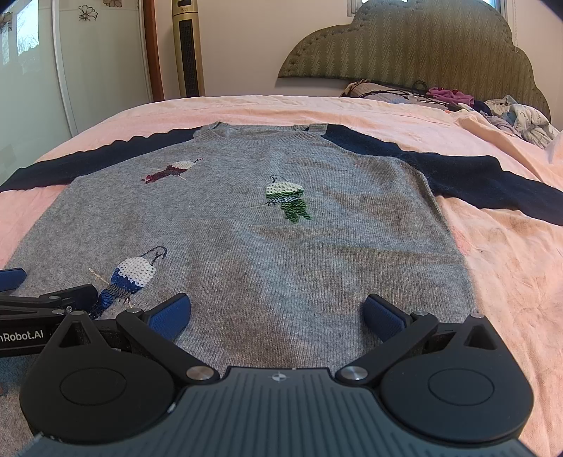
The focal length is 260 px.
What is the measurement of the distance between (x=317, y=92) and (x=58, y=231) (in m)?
1.43

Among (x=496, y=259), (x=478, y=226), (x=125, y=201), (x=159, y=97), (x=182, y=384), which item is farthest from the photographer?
(x=159, y=97)

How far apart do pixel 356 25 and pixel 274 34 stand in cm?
44.2

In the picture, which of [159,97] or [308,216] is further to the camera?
[159,97]

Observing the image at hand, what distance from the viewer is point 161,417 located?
40 millimetres

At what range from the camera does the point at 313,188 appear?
189 mm

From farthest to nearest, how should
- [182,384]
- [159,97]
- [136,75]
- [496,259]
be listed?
[159,97], [136,75], [496,259], [182,384]

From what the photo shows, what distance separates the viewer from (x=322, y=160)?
0.736ft

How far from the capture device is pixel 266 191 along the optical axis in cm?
18.9

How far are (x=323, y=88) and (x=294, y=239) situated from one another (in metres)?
1.42

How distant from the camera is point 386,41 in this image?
40.66 inches

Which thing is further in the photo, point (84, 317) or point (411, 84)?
point (411, 84)

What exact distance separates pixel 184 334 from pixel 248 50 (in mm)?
1500

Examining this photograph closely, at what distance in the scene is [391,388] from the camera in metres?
0.05

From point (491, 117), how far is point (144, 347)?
4.585 feet

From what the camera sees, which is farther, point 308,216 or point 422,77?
point 422,77

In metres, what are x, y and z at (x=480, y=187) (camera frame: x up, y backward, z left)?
(0.052, -0.219, -0.214)

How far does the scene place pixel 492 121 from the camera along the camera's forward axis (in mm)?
789

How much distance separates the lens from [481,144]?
0.36 m

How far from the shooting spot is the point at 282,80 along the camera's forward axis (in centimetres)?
126.7

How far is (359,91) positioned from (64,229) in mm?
1226

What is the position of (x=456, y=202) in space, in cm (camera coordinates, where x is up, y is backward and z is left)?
(3.1, -19.9, -16.0)

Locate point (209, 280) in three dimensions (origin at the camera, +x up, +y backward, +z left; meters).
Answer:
(-0.022, -0.123, 0.035)
